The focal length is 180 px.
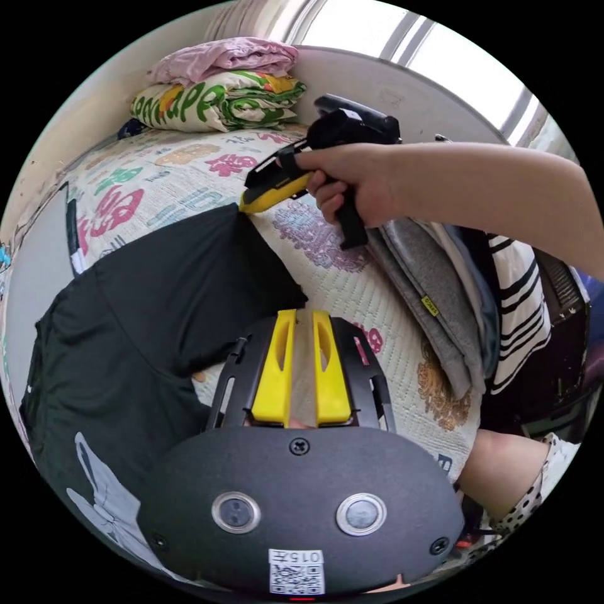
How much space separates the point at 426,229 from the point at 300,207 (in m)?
0.22

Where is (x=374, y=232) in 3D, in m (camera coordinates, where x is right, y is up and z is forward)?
(0.120, 0.133, 0.283)

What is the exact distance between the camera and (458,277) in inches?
8.82

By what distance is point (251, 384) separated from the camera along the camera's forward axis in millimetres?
71

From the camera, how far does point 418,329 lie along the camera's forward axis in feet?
0.85

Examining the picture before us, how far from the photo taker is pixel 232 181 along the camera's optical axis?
0.923ft

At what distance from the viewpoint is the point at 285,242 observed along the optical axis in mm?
228

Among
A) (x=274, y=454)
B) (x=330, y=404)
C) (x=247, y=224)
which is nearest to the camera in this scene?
(x=274, y=454)

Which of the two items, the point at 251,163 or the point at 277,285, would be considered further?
the point at 251,163

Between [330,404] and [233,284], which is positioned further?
[233,284]

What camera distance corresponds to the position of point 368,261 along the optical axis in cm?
26.7

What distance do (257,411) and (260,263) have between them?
0.557ft

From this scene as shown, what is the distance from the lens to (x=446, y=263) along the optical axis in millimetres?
230

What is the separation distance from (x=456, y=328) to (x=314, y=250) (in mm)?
259

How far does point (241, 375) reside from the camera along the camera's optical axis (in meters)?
0.07

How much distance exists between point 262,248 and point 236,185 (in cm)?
18.8

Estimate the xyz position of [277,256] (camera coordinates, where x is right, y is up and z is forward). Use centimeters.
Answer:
(-3.5, 6.4, 21.4)

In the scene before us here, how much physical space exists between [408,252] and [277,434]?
0.30 m

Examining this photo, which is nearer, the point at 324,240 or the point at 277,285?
the point at 277,285

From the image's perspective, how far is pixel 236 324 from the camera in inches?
6.33

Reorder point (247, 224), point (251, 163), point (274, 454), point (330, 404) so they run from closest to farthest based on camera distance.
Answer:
point (274, 454) < point (330, 404) < point (247, 224) < point (251, 163)

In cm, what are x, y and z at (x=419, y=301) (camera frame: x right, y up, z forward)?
(18.1, 1.2, 24.8)

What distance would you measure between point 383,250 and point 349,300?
13.1 centimetres
